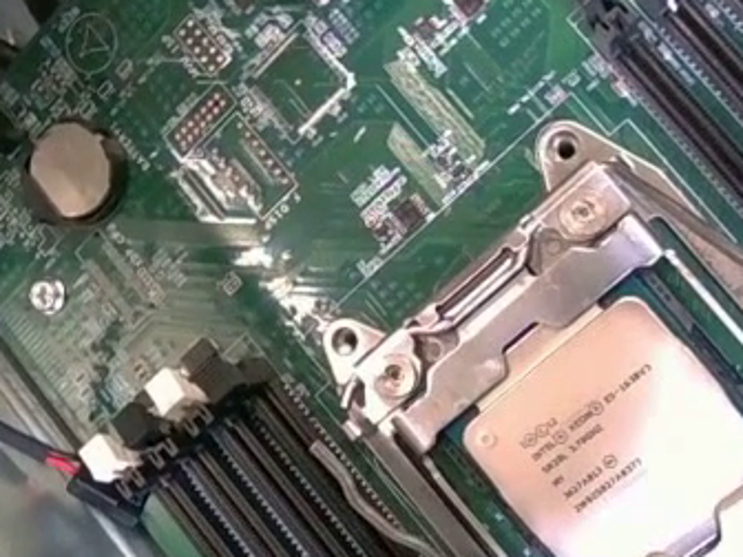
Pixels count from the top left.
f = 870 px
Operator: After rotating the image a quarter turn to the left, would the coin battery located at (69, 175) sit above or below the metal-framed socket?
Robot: Below
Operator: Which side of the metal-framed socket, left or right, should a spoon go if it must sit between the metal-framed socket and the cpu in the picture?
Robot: Right
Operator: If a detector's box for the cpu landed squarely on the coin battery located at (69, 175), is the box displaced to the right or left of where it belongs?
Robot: Left
